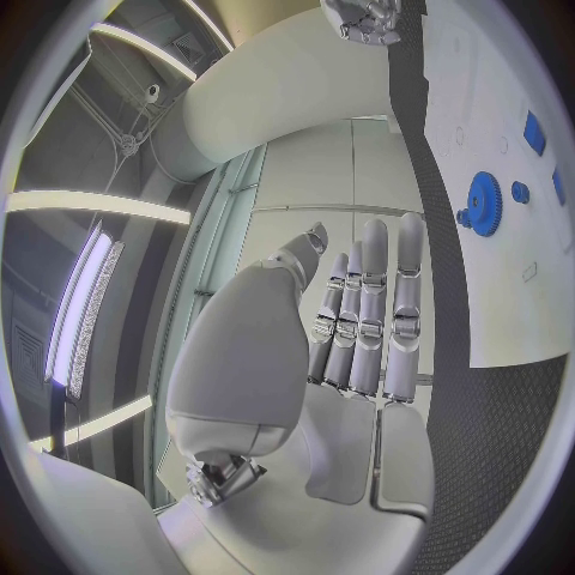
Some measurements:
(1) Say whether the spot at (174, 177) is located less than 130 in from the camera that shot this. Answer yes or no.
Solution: Yes
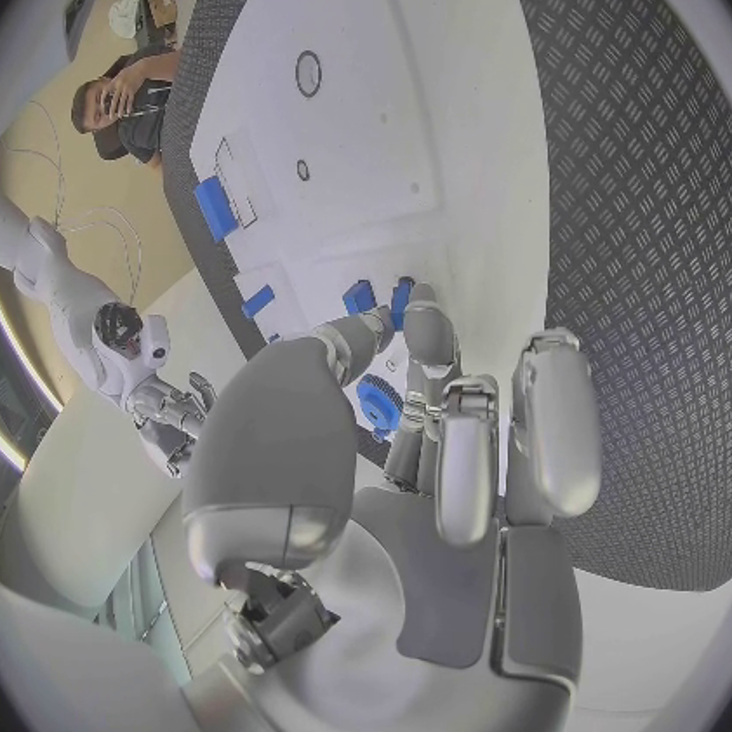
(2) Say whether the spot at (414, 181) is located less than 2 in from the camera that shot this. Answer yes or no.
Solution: No
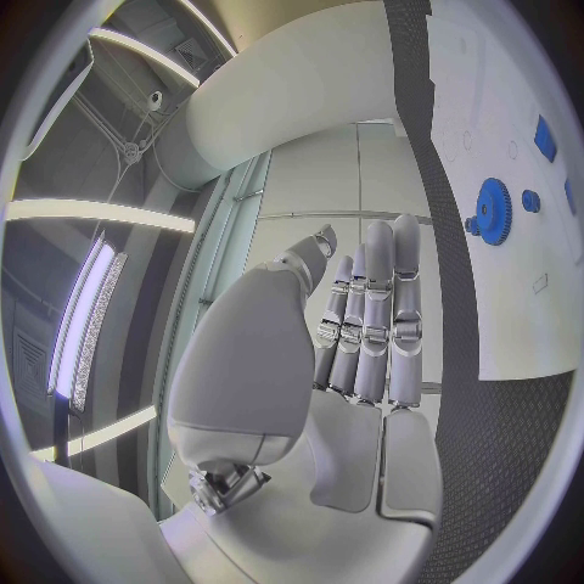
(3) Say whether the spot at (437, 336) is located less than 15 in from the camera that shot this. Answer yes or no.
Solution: No
